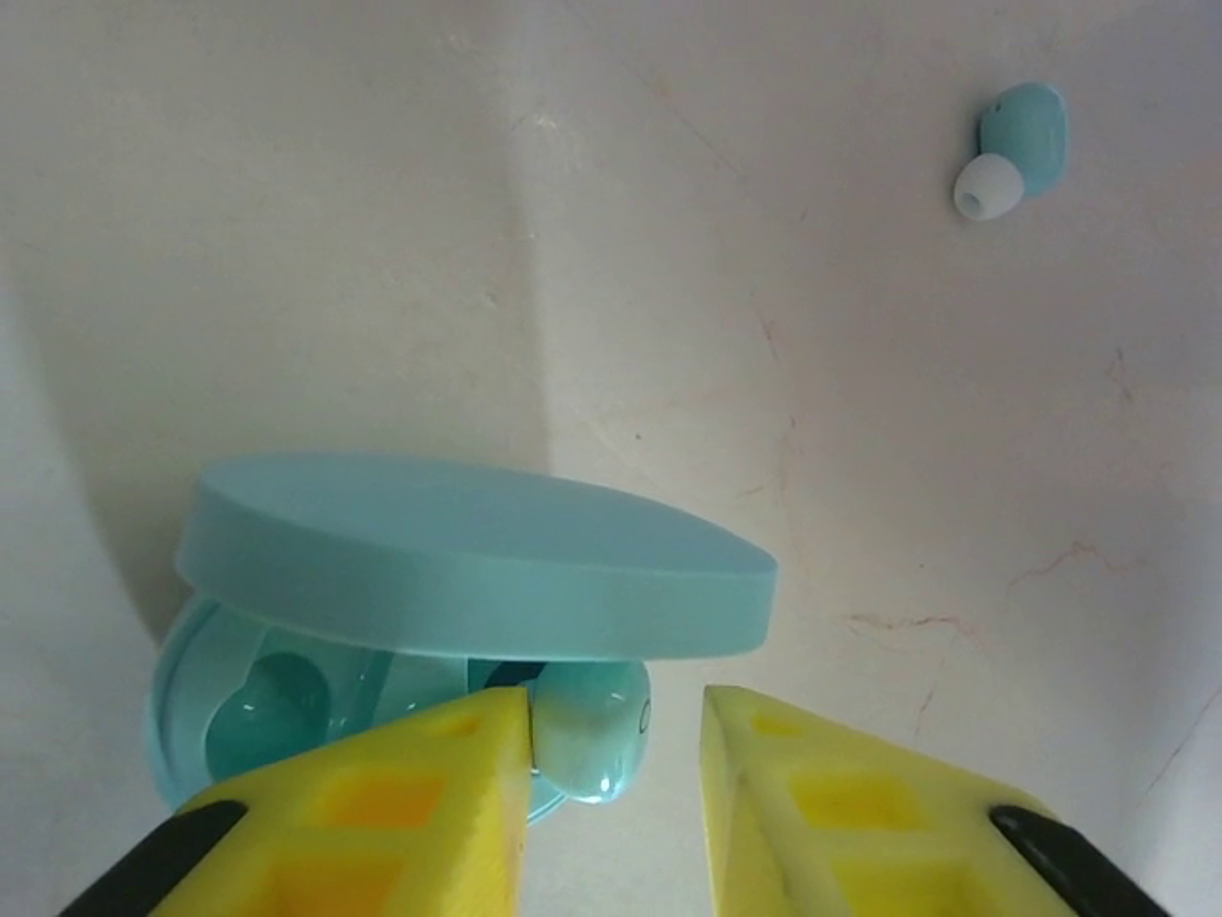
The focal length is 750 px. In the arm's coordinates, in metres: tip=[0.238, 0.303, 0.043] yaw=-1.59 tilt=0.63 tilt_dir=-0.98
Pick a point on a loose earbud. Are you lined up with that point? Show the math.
Loose earbud: at (1009, 149)
Going straight down, the gripper lands at: (618, 727)
Error right in the image ~ 0.098 m
Error up in the image ~ 0.087 m
Image right, in the arm's axes = (cos(yaw), sin(yaw)) = (cos(-1.59), sin(-1.59)) = (-0.019, -1.000)
Image up, in the arm's axes = (-sin(yaw), cos(yaw)) = (1.000, -0.019)
Move = error right * image right + error up * image up = 0.098 * (-0.019, -1.000) + 0.087 * (1.000, -0.019) = (0.085, -0.100) m
New position = tip + move = (0.238, 0.303) + (0.085, -0.100) = (0.323, 0.203) m
Length of the move = sqrt(0.085**2 + (-0.100)**2) = 0.131 m
Lined up (within 0.02 m)? 0.131 >= 0.02, so no
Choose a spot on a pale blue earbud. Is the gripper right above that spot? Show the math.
Pale blue earbud: at (583, 749)
Going straight down, the gripper lands at: (618, 727)
Error right in the image ~ -0.009 m
Error up in the image ~ 0.002 m
Image right, in the arm's axes = (cos(yaw), sin(yaw)) = (cos(-1.59), sin(-1.59)) = (-0.019, -1.000)
Image up, in the arm's axes = (-sin(yaw), cos(yaw)) = (1.000, -0.019)
Move = error right * image right + error up * image up = -0.009 * (-0.019, -1.000) + 0.002 * (1.000, -0.019) = (0.002, 0.009) m
New position = tip + move = (0.238, 0.303) + (0.002, 0.009) = (0.240, 0.312) m
Length of the move = sqrt(0.002**2 + 0.009**2) = 0.009 m
Lined up (within 0.02 m)? 0.009 < 0.02, so yes
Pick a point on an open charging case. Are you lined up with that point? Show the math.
Open charging case: at (478, 574)
Going straight down, the gripper lands at: (618, 727)
Error right in the image ~ -0.028 m
Error up in the image ~ 0.029 m
Image right, in the arm's axes = (cos(yaw), sin(yaw)) = (cos(-1.59), sin(-1.59)) = (-0.019, -1.000)
Image up, in the arm's axes = (-sin(yaw), cos(yaw)) = (1.000, -0.019)
Move = error right * image right + error up * image up = -0.028 * (-0.019, -1.000) + 0.029 * (1.000, -0.019) = (0.030, 0.027) m
New position = tip + move = (0.238, 0.303) + (0.030, 0.027) = (0.268, 0.330) m
Length of the move = sqrt(0.030**2 + 0.027**2) = 0.040 m
Lined up (within 0.02 m)? 0.040 >= 0.02, so no
